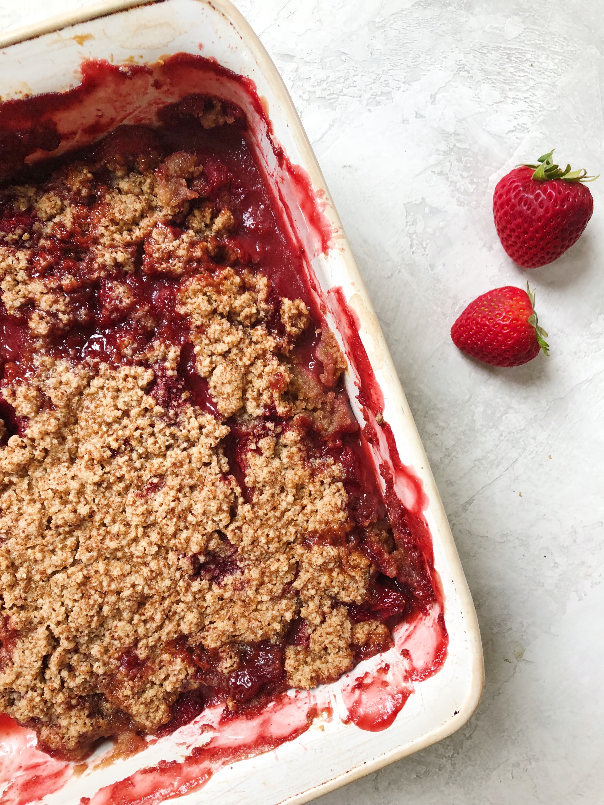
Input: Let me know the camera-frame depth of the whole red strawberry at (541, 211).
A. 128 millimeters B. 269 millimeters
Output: B
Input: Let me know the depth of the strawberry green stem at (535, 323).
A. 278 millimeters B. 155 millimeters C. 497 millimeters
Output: A
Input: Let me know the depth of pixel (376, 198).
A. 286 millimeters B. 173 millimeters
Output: A
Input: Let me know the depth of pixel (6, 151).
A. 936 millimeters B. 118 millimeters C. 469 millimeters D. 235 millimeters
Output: D
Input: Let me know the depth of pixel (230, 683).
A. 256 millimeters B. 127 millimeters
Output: A
